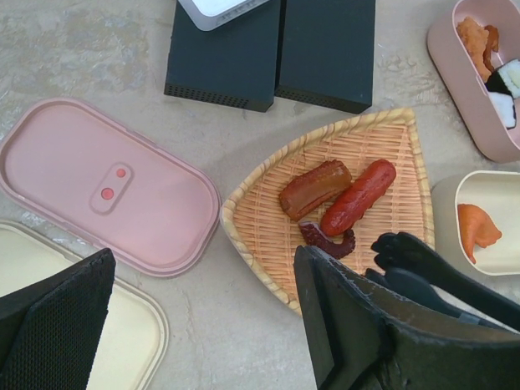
Prompt: where is the red sausage at (360, 195) relative to the wicker tray at (365, 139) in camera left/right, up/down, forward/back terms?
Response: Left by 1.2 cm, down by 5.5 cm and back by 2.0 cm

Prompt: Does the red sausage have a width below 4.3 cm? Reply YES or NO.
Response: YES

